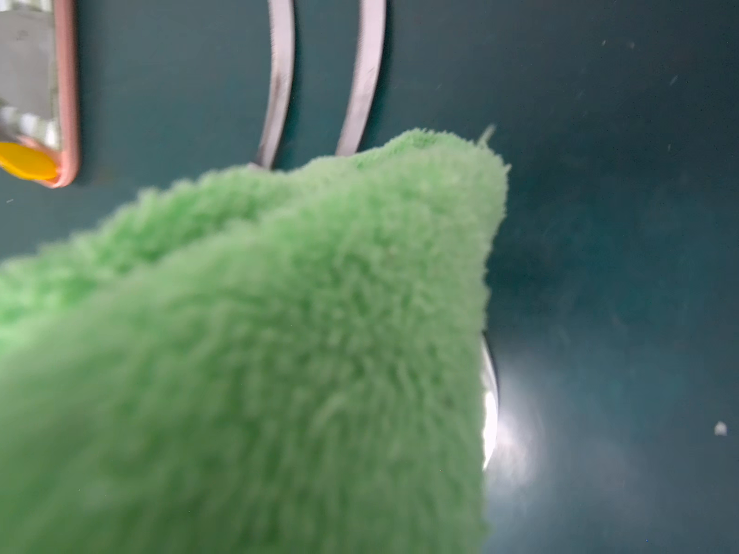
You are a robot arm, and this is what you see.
Looking at the spot at pixel (x=144, y=88) and the spot at pixel (x=368, y=23), what sits nearer the lens is the spot at pixel (x=368, y=23).
Measured in 3D, the distance from the spot at pixel (x=526, y=422) to the spot at pixel (x=85, y=77) is forty-seven centimetres.
The spot at pixel (x=651, y=216) is at a depth of fourteen centimetres.
The spot at pixel (x=85, y=77) sits thirty centimetres from the camera.
The distance from the spot at pixel (x=283, y=78) to the spot at pixel (x=368, y=23) is six centimetres.
From where the picture was taken, the spot at pixel (x=251, y=125) is about twenty-two centimetres away.
The straight-line distance between the spot at pixel (x=144, y=88) and the spot at pixel (x=251, y=125) is thirteen centimetres.
